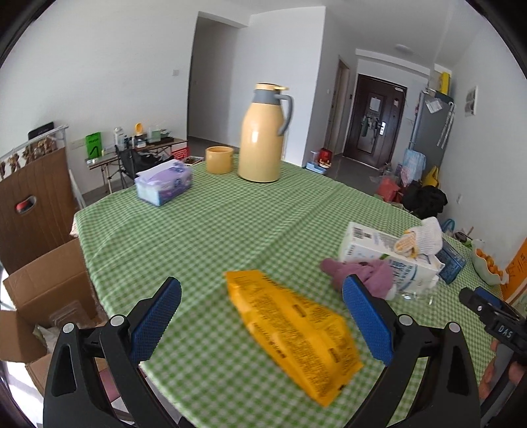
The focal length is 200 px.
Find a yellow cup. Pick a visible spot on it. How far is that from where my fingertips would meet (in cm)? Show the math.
Where the fingertips would meet: at (261, 273), depth ~ 13.1 cm
Yellow cup: at (218, 160), depth ~ 63.6 cm
Forward = object depth - fingertip depth = 63.6 - 13.1 = 50.5 cm
Right of the fingertips ~ -14.0 cm
Down from the fingertips ~ -23.5 cm
Straight-line distance = sqrt(forward**2 + right**2 + down**2) = sqrt(50.5**2 + (-14.0)**2 + (-23.5)**2) = 57.4 cm
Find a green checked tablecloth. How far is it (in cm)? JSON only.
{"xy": [210, 230], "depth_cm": 40.4}
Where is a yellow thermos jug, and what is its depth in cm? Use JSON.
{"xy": [263, 135], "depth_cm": 55.1}
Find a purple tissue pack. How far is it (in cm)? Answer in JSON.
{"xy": [163, 185], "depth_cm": 44.6}
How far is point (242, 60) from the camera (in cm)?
262.8
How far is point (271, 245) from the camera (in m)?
0.386
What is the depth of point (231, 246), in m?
0.374
